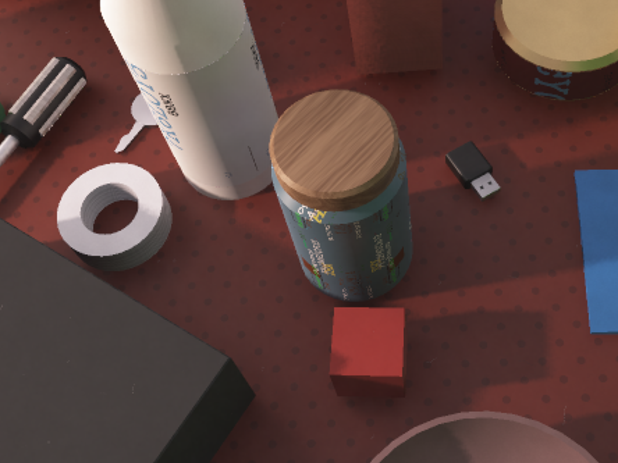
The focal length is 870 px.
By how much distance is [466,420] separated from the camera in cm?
38.9

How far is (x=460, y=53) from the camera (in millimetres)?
519

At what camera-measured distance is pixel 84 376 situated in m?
0.39

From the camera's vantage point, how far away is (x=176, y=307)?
1.534 ft

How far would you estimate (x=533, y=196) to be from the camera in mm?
468

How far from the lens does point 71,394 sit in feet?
1.28

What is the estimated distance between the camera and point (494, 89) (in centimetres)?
50.4
